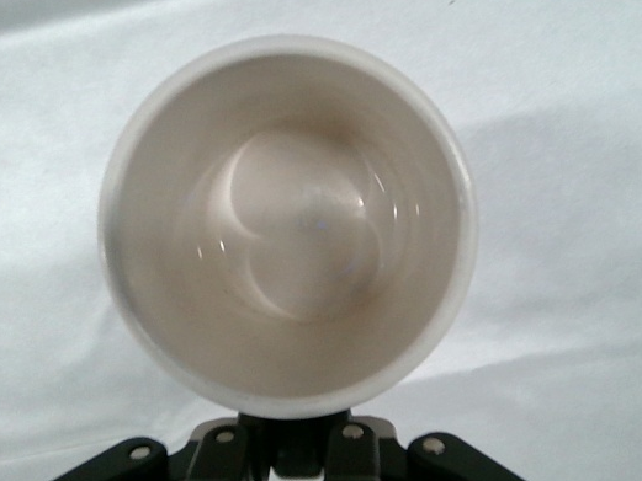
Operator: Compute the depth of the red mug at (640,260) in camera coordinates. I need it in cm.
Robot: I can't see the red mug here.
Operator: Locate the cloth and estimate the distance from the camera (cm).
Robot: (600,108), 30.1 cm
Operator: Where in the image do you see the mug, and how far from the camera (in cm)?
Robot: (286,219), 18.9 cm
